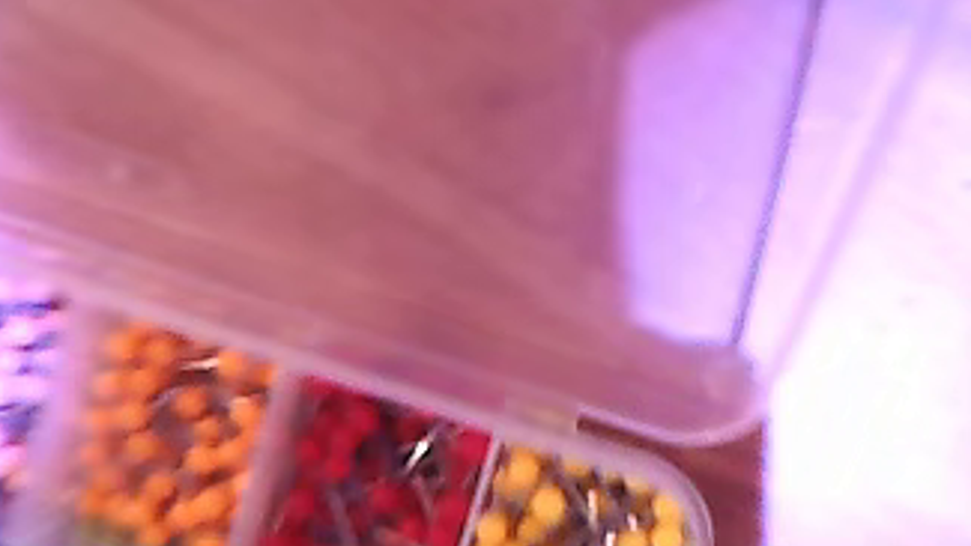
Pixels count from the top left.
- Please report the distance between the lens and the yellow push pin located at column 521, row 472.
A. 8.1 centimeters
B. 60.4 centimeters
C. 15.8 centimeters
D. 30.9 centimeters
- C
